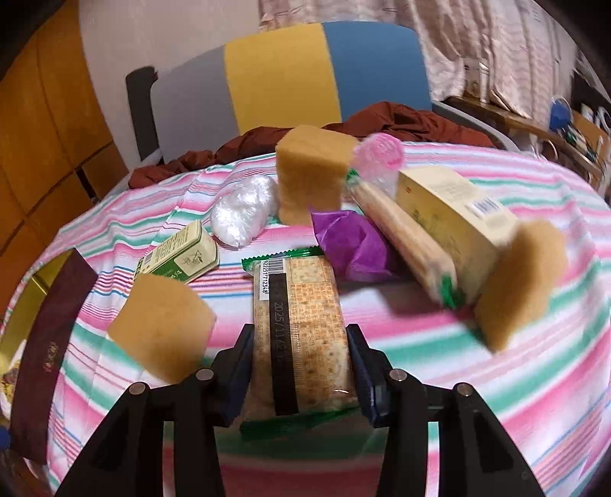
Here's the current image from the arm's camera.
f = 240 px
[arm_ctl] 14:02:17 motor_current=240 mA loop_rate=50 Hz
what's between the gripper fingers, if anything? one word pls packet
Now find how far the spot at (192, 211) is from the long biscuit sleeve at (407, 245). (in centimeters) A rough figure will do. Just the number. 25
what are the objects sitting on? a striped cloth
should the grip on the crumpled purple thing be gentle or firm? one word gentle
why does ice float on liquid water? Ice floats because water expands as it freezes, making it less dense than the liquid.
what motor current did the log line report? The log reported a motor current of 240 mA.
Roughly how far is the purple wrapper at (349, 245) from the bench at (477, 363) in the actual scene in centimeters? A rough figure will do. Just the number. 10
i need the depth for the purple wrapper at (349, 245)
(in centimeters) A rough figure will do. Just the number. 13
